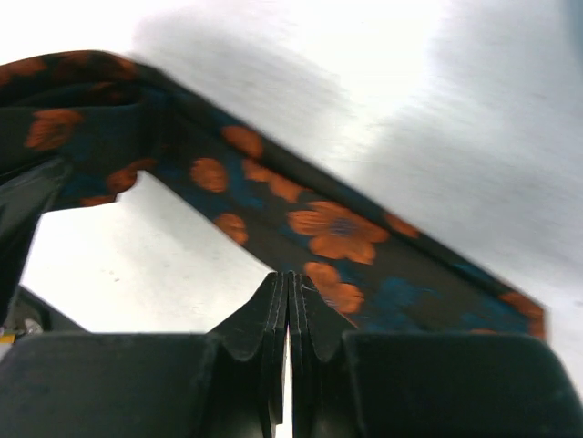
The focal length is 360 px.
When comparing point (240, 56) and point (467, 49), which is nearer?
point (467, 49)

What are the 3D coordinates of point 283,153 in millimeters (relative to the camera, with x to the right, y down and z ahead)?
(-3, -31, 176)

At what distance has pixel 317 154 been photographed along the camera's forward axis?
169mm

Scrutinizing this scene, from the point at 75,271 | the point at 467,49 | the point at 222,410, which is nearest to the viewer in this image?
the point at 222,410

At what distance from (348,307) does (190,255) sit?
0.113 m

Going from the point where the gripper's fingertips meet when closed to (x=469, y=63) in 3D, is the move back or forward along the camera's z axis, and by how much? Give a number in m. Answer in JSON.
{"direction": "back", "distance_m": 0.022}

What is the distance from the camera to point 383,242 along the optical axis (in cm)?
17.2

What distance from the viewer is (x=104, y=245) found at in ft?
0.933

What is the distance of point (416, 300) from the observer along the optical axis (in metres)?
0.177

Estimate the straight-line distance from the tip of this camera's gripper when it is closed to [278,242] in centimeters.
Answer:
4.9

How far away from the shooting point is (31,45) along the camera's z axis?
0.701ft

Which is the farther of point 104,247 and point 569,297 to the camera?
point 104,247

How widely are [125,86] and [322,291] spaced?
14.8 cm

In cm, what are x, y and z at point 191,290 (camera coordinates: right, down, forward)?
(-7.2, 5.3, 26.3)

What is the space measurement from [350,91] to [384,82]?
1.5cm

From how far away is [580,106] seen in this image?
0.120m

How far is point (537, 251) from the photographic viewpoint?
14.8 centimetres

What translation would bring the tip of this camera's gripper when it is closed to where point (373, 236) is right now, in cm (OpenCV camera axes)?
(4.3, -1.0, 2.2)

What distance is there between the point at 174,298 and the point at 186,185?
0.366 feet

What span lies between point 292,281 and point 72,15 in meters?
0.187

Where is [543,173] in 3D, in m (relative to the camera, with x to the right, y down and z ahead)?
(0.096, -0.017, 0.134)

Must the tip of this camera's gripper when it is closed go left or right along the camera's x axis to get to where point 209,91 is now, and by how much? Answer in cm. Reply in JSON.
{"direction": "left", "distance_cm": 3.7}

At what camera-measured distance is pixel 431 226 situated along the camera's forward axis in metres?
0.162

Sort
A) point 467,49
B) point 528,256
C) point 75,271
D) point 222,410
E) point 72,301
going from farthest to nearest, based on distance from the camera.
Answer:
point 72,301
point 75,271
point 528,256
point 467,49
point 222,410

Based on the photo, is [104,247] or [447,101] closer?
[447,101]

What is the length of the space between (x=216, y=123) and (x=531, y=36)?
5.31 inches

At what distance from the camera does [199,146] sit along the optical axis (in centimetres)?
19.2
